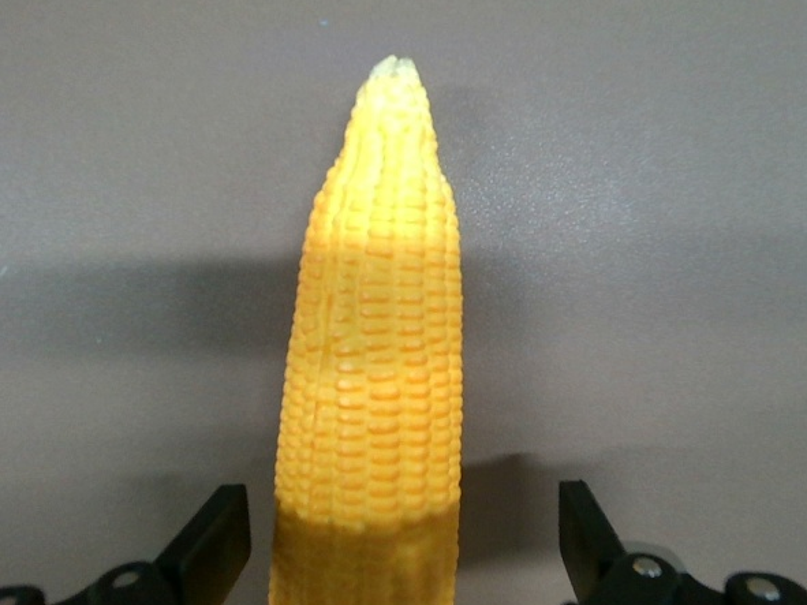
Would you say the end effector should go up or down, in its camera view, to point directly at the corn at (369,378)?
Up

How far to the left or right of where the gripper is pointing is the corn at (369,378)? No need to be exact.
6 millimeters left

